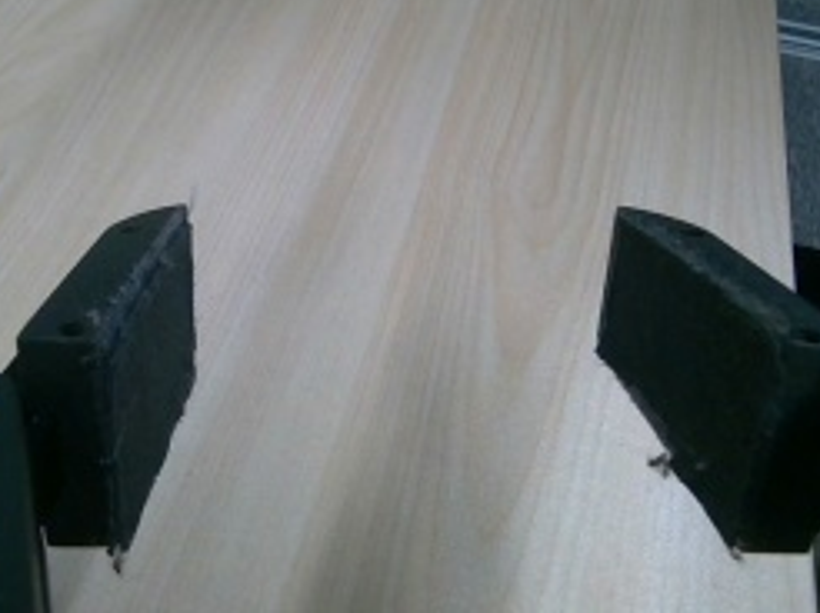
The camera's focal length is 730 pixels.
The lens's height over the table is 171mm.
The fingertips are 76mm off the table.
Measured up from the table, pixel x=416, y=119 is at 0mm.
